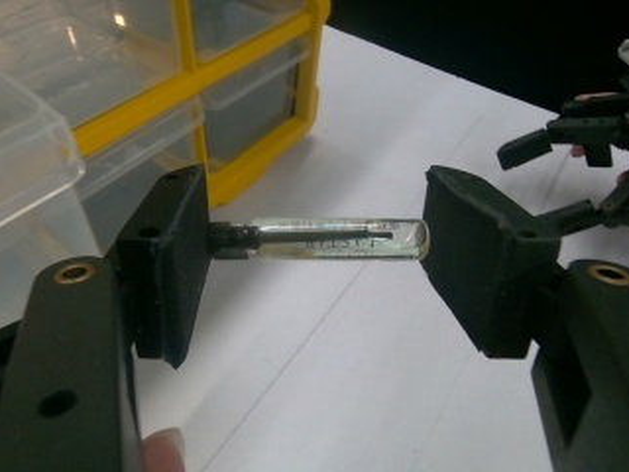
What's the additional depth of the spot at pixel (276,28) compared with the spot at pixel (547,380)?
224 millimeters
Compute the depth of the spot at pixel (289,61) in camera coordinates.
326 millimeters
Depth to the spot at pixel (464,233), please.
94 millimeters
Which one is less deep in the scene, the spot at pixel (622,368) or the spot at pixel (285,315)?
the spot at pixel (622,368)
